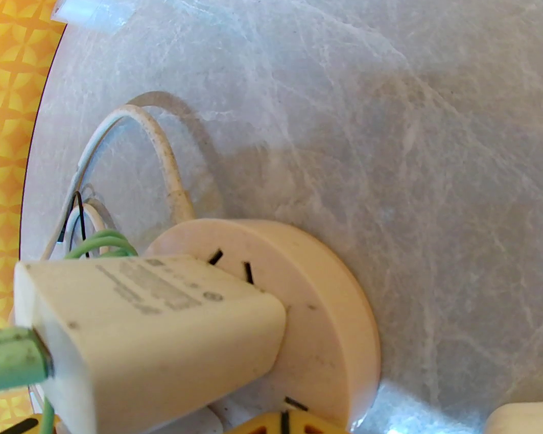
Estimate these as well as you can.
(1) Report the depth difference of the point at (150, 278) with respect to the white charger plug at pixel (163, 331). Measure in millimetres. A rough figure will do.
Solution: 21 mm.
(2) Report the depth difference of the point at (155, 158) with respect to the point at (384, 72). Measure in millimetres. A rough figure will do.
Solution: 73 mm.
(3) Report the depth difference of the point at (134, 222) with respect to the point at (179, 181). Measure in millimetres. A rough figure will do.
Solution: 37 mm.
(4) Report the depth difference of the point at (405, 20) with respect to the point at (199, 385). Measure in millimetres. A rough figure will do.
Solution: 35 mm.
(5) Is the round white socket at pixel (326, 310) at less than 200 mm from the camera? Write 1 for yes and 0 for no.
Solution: 1
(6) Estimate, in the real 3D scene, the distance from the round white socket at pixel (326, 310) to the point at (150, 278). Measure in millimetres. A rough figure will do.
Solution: 46 mm.
